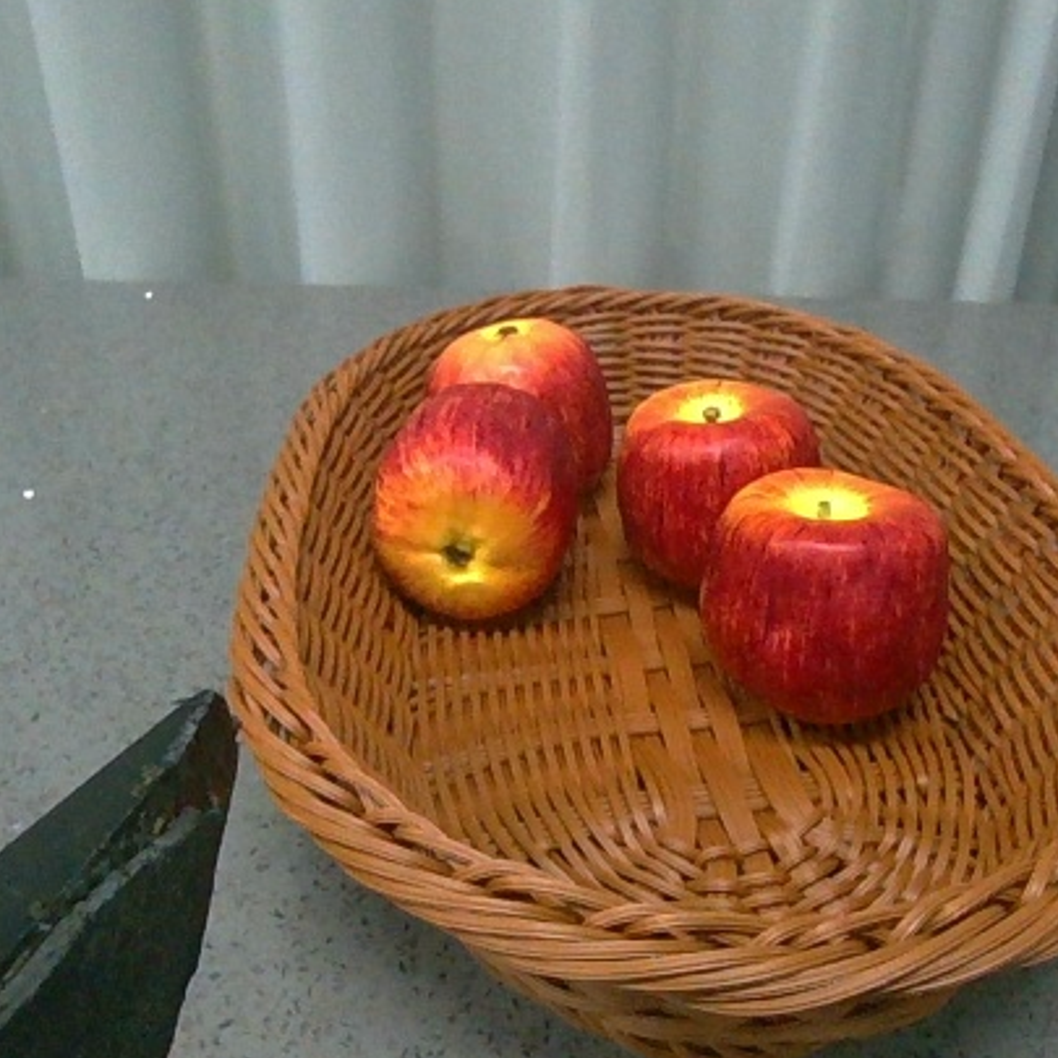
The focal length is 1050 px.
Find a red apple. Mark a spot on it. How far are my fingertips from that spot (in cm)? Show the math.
Where the fingertips would meet: at (652, 708), depth ≈ 10.2 cm
Red apple: at (826, 591), depth ≈ 27.2 cm
Ahead = object depth - fingertip depth = 27.2 - 10.2 = 17.0 cm
Right of the fingertips ≈ 6.0 cm
Down from the fingertips ≈ 0.6 cm
Total distance = sqrt(ahead^2 + right^2 + down^2) = sqrt(17.0^2 + 6.0^2 + 0.6^2) = 18.0 cm
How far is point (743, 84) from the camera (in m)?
0.638
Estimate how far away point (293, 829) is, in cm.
27.8
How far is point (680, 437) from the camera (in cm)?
33.2
